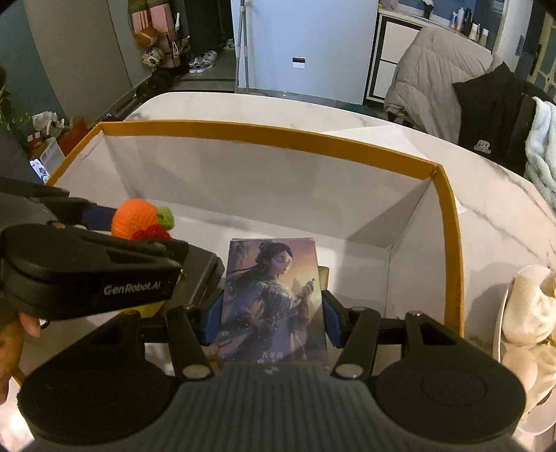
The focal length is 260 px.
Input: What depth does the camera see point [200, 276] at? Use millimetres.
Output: Approx. 210 mm
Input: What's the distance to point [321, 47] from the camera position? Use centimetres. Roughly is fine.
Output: Approx. 131 cm
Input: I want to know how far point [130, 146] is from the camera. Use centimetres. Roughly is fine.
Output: Approx. 22 cm
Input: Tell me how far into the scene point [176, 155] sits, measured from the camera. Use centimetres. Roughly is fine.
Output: Approx. 22 cm
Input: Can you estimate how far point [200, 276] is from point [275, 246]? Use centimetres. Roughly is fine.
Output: Approx. 9 cm
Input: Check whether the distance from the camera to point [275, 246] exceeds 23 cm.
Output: No
